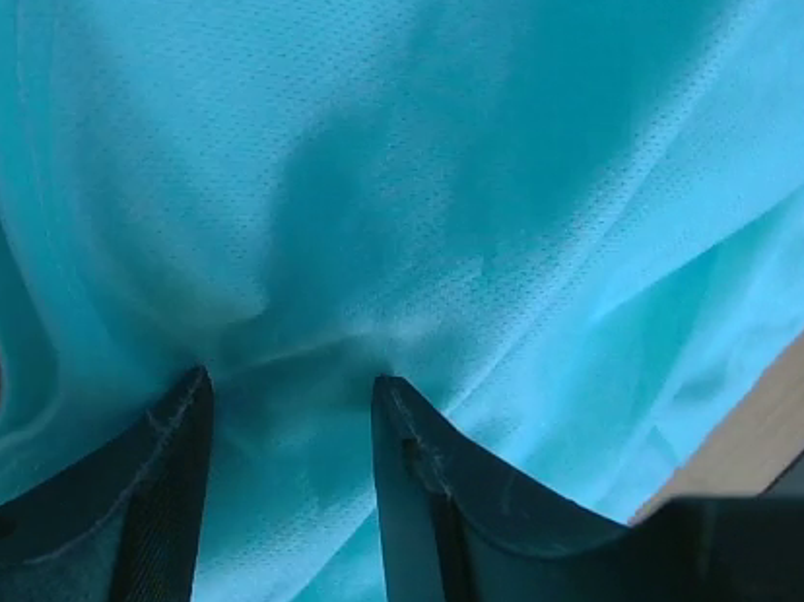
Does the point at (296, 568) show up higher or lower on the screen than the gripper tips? lower
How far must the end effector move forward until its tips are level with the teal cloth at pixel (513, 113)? 37 mm
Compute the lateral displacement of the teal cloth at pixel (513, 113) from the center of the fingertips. right: 43 mm
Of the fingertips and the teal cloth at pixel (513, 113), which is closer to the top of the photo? the teal cloth at pixel (513, 113)
